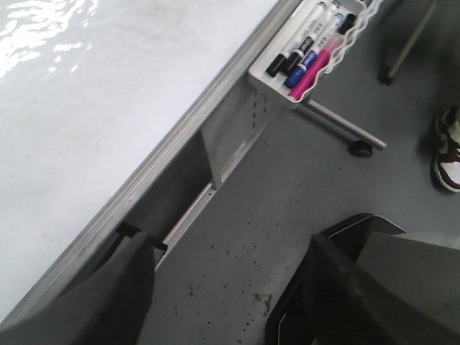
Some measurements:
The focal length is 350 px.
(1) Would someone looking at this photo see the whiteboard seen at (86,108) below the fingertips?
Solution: No.
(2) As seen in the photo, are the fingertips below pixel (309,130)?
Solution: Yes.
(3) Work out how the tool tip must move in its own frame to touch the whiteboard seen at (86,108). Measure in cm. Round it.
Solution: 10 cm to the left, 2 cm up, 15 cm forward.
